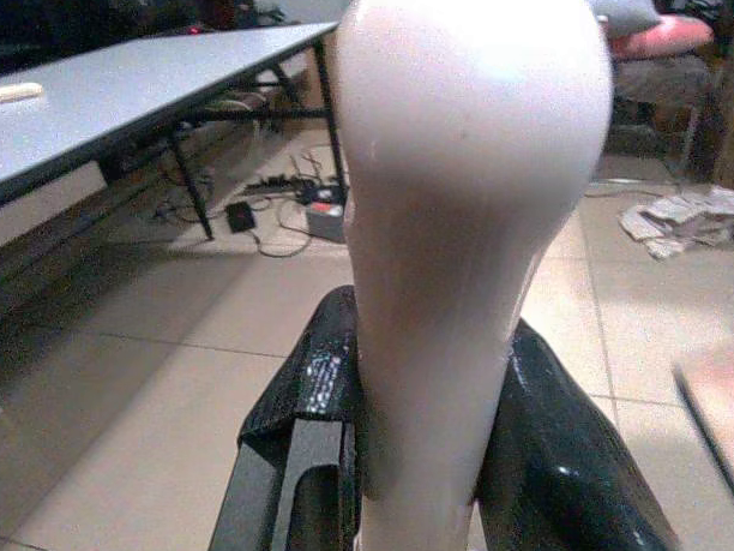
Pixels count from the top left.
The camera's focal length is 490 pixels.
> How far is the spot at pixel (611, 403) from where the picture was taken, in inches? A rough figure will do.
36 inches
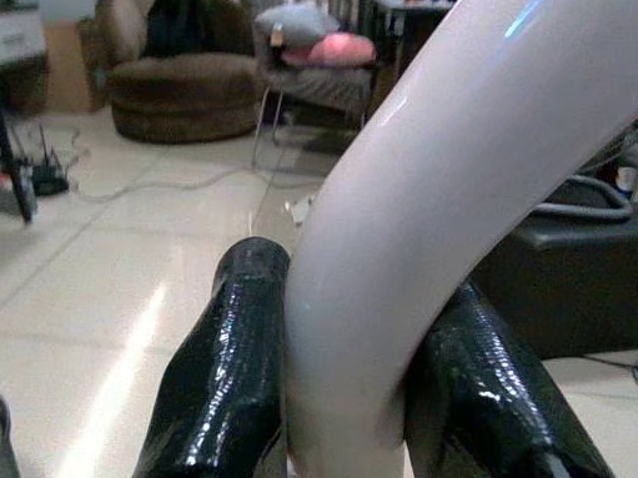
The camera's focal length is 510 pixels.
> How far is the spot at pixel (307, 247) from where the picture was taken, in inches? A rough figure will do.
3 inches
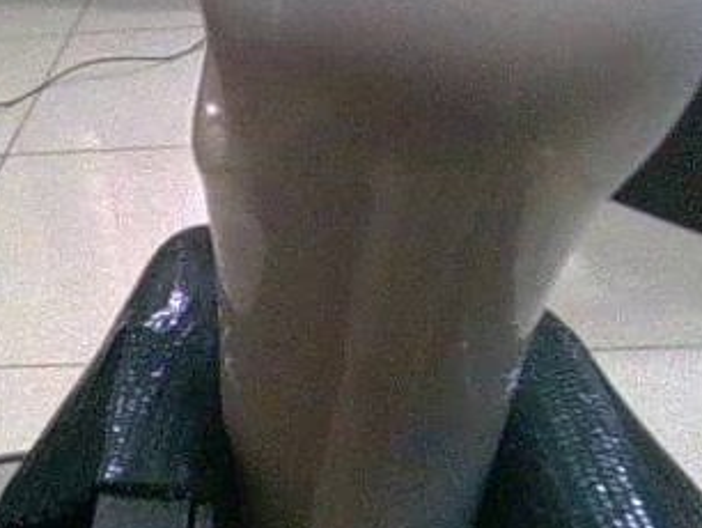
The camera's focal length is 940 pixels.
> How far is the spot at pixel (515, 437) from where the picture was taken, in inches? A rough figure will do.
3 inches
